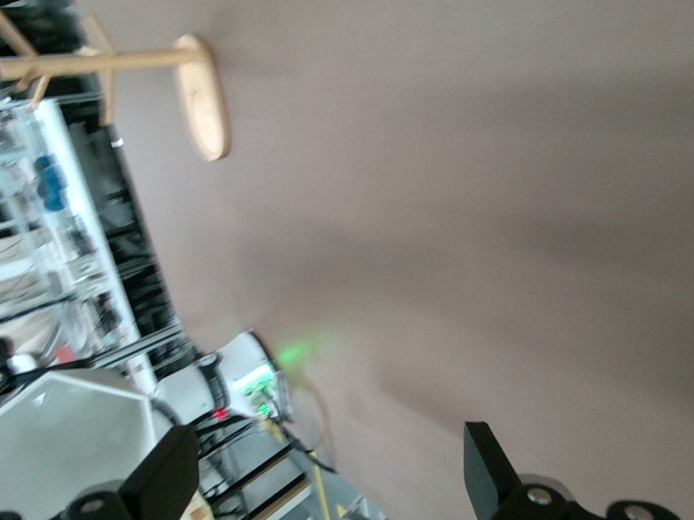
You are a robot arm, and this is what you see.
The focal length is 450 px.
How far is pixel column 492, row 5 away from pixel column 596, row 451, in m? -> 0.422 m
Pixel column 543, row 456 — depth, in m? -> 0.492 m
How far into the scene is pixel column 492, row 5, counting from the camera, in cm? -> 35.9 cm
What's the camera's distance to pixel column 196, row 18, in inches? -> 29.9 in
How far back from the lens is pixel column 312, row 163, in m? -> 0.648 m
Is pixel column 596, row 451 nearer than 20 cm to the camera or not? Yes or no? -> no
